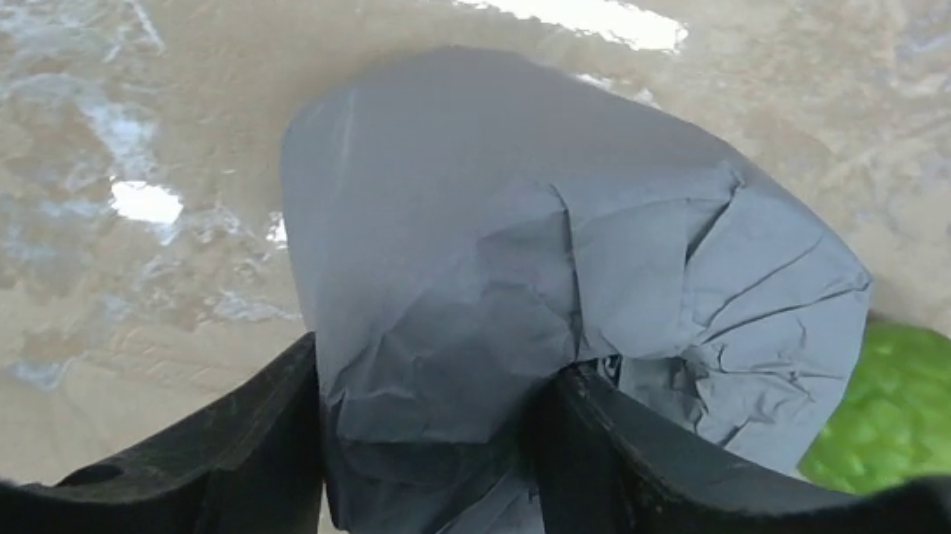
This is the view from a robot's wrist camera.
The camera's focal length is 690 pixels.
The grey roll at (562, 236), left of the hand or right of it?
Right.
